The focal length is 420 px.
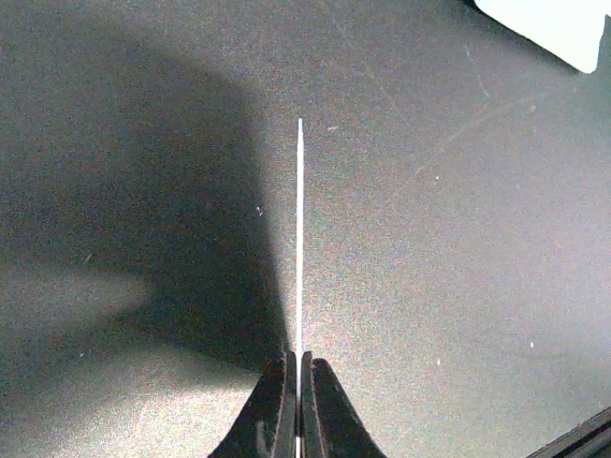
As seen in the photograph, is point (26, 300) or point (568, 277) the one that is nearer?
point (26, 300)

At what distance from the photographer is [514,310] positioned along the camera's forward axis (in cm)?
20.4

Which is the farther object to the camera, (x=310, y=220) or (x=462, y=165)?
(x=462, y=165)

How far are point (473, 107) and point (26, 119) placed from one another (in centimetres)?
15.4

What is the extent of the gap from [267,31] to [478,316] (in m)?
0.146

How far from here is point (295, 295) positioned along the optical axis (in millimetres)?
132

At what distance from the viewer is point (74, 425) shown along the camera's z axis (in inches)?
3.95

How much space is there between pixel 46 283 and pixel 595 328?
0.290 metres

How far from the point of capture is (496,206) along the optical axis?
0.187m

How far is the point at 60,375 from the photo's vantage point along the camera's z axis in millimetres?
98

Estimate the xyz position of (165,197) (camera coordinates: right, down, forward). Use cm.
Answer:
(-3.6, -0.8, 10.8)

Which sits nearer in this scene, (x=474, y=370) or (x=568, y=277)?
(x=474, y=370)

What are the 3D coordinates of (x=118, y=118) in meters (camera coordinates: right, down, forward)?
(-0.045, -0.026, 0.100)

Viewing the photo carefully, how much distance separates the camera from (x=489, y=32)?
17.2 centimetres

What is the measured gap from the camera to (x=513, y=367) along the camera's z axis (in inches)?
8.22

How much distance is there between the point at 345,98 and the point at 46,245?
0.095 meters

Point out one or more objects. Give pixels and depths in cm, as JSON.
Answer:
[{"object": "black rail", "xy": [584, 445], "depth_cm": 27.3}, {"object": "thin credit card", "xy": [300, 231], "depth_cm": 12.9}, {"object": "card holder", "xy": [553, 12], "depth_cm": 19.2}]

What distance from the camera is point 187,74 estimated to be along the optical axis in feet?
0.354
